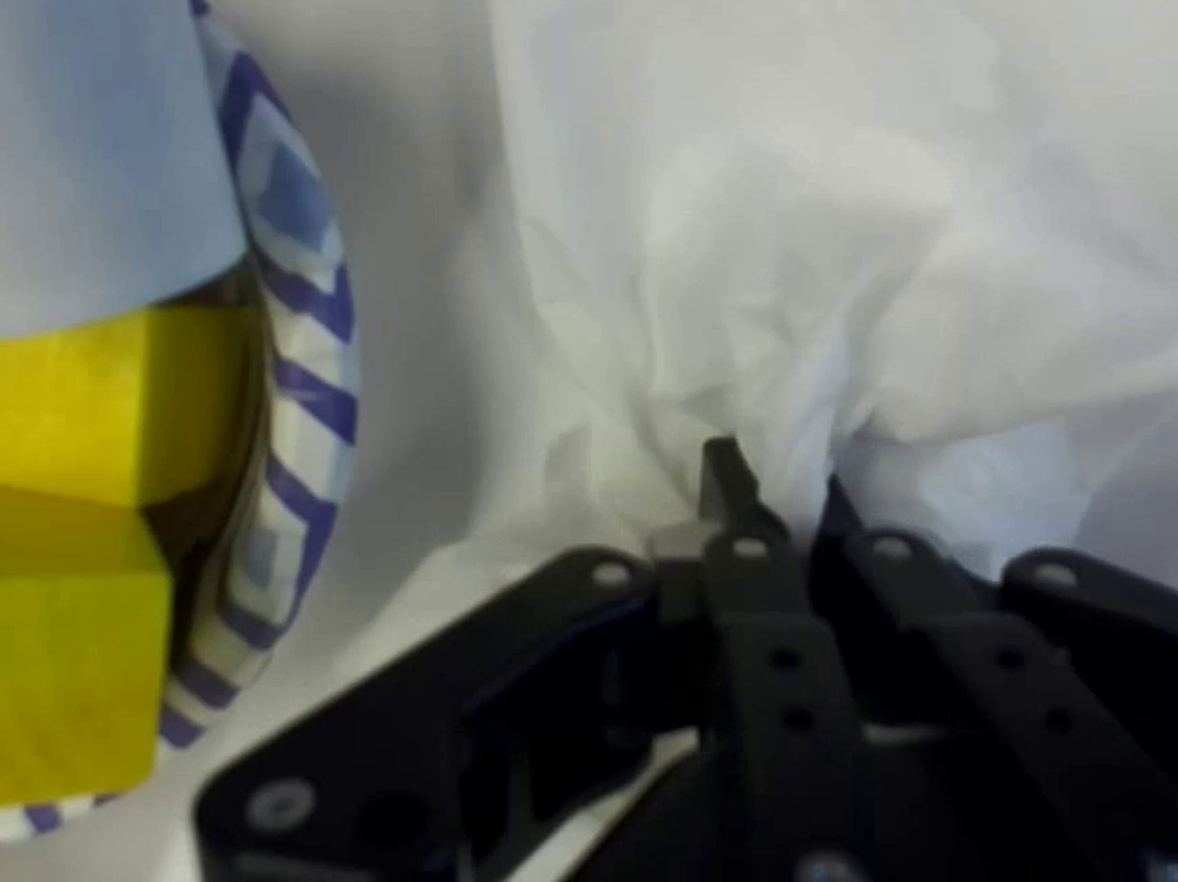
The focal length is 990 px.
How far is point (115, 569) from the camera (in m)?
0.121
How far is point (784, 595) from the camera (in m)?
0.117
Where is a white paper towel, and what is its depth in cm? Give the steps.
Location: (838, 260)
Edge pixels: (519, 235), (1142, 235)
Apparent span = 1142 - 519 = 623 px
Physical span ≈ 9.4 cm
Distance from the camera = focal length * physical span / apparent span = 990 * 9.4 / 623 = 14.9 cm
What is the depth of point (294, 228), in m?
0.133
